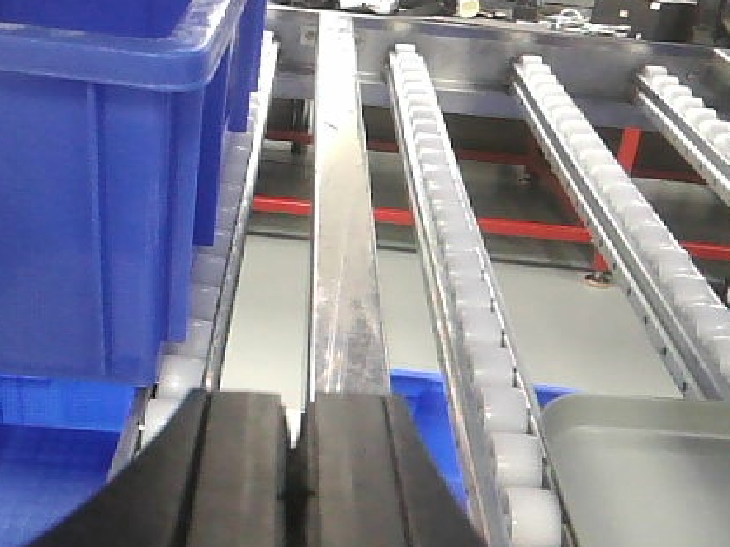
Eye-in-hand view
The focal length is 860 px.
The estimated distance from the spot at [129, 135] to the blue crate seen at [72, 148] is 1.0 in.
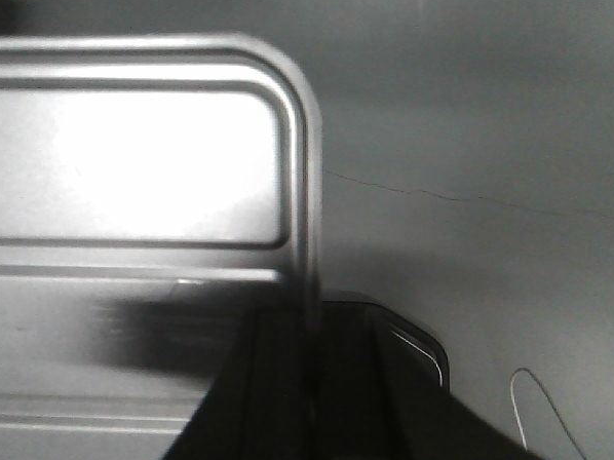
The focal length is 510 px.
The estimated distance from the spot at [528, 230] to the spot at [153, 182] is 36.9 in.
